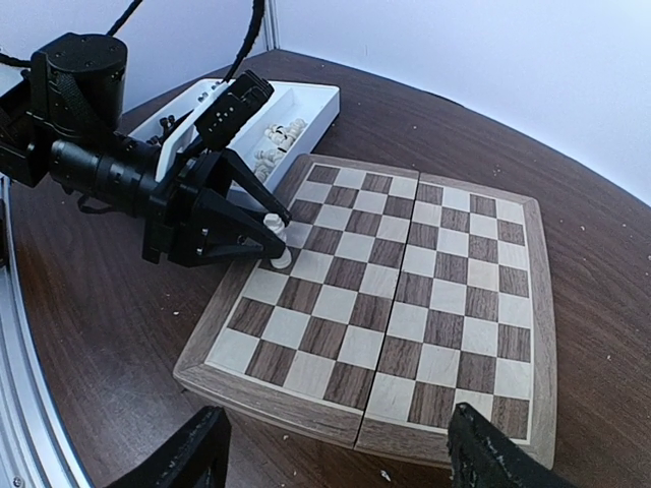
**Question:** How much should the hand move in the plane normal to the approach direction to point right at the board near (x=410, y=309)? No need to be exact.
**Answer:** right by 60 millimetres, then down by 67 millimetres

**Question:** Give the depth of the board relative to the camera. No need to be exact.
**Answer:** 262 millimetres

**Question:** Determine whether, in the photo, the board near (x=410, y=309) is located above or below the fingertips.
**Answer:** above

